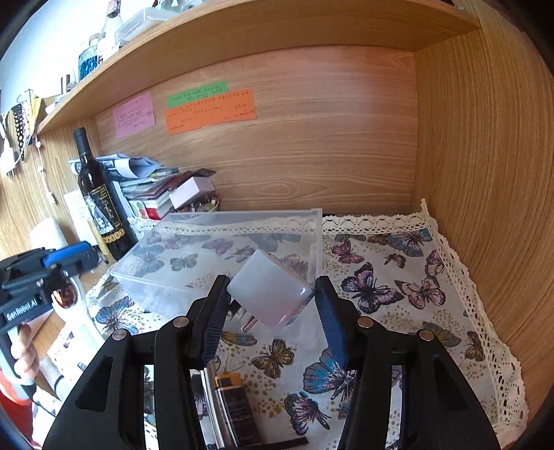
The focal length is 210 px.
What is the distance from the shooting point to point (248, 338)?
21.2cm

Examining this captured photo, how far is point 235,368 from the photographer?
0.182 metres

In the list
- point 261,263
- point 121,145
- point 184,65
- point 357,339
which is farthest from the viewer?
point 121,145

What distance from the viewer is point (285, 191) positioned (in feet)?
1.437

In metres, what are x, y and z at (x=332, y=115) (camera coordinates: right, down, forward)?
(0.110, -0.207, 0.339)

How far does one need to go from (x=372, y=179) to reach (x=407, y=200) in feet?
0.313

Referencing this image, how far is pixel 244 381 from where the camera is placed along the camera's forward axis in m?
0.169

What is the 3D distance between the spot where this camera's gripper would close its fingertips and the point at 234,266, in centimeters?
20.1

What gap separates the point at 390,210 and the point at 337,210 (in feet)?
0.395

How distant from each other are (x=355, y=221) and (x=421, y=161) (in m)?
0.180

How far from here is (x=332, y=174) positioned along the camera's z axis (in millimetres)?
400

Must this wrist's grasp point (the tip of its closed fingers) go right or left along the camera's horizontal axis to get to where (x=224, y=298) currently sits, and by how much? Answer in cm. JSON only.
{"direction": "left", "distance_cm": 2.5}

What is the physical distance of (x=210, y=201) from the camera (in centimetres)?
42.8

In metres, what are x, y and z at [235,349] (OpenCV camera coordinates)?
(-0.039, 0.127, 0.200)

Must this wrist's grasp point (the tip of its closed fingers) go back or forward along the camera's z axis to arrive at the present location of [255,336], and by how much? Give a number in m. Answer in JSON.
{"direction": "forward", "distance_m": 0.085}

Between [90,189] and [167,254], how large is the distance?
0.663 feet

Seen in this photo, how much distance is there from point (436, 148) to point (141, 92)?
605 mm

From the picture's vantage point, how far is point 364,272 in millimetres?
274

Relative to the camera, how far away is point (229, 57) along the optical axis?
28.4 centimetres

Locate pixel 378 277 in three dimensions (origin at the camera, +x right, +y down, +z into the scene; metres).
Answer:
(0.143, 0.064, 0.257)

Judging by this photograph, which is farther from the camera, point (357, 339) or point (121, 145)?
point (121, 145)

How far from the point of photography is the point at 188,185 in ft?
1.278

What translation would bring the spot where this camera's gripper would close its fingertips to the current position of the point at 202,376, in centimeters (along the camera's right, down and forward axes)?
(-6.4, 9.7, 2.5)

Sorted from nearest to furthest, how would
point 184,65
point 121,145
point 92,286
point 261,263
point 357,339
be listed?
point 357,339 → point 261,263 → point 184,65 → point 92,286 → point 121,145

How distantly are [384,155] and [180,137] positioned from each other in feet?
1.406

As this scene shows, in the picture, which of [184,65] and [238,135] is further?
[238,135]

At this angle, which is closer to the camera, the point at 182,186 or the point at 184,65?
the point at 184,65
